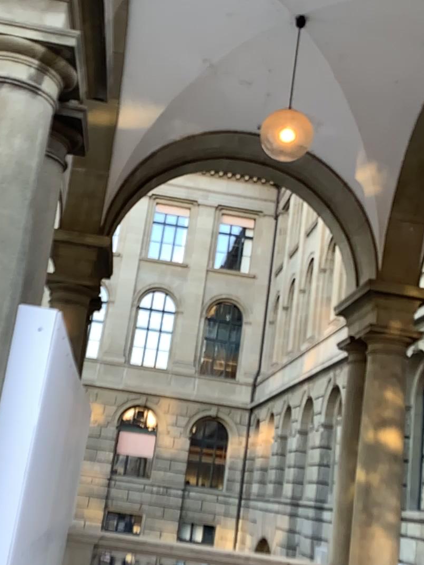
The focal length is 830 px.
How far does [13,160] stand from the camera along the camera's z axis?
3.25m

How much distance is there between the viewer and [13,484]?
3.29m

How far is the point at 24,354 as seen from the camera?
343 cm

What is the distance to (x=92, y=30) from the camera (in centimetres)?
357

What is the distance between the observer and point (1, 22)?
3290mm

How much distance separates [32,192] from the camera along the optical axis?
11.1 ft
